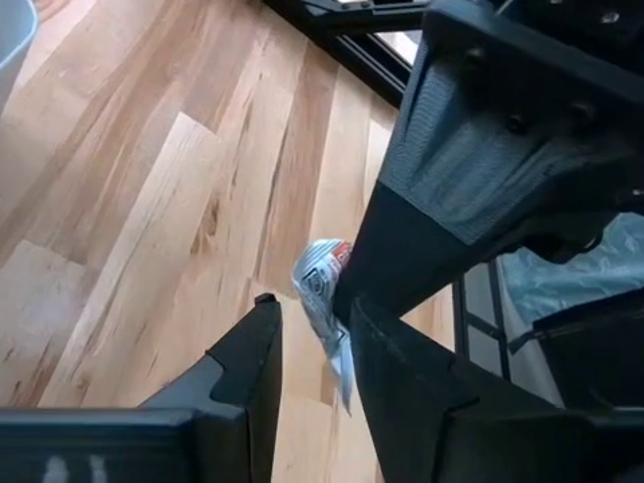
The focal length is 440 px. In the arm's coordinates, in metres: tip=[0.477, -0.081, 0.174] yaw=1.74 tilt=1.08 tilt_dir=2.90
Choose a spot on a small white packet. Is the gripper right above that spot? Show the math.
Small white packet: pixel (325, 302)
Spot straight below the gripper: (110, 426)
Gap right in the image ≈ 0.005 m
Gap up in the image ≈ 0.008 m
Image right, in the arm's axes = (cos(yaw), sin(yaw)) = (cos(1.74), sin(1.74)) = (-0.168, 0.986)
Image up, in the arm's axes = (-sin(yaw), cos(yaw)) = (-0.986, -0.168)
Move = gap right × image right + gap up × image up = 0.005 × (-0.168, 0.986) + 0.008 × (-0.986, -0.168) = (-0.009, 0.004) m
Target = tip + move = (0.477, -0.081) + (-0.009, 0.004) = (0.468, -0.077) m
Length of the move = √((-0.009)² + 0.004²) = 0.010 m
Lined up (within 0.02 m)? 0.010 < 0.02, so yes
